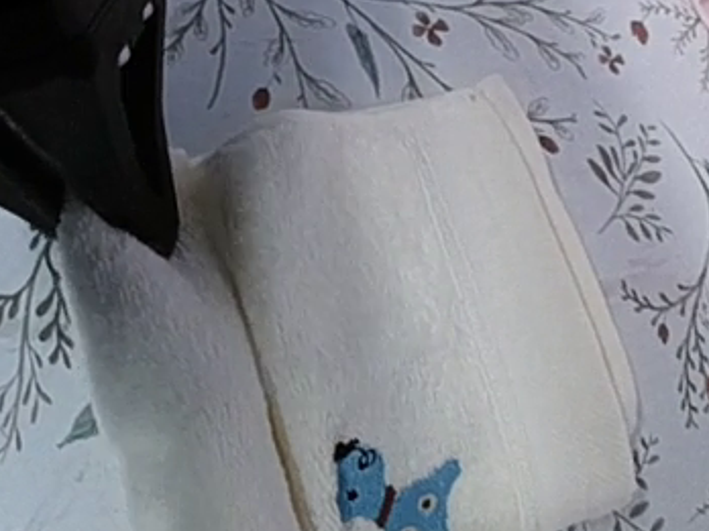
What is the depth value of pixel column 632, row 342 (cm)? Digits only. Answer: 21.8
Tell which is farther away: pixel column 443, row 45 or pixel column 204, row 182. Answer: pixel column 443, row 45
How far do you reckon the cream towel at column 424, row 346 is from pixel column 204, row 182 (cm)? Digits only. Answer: 7.5
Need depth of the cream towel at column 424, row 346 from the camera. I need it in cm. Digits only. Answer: 19.2
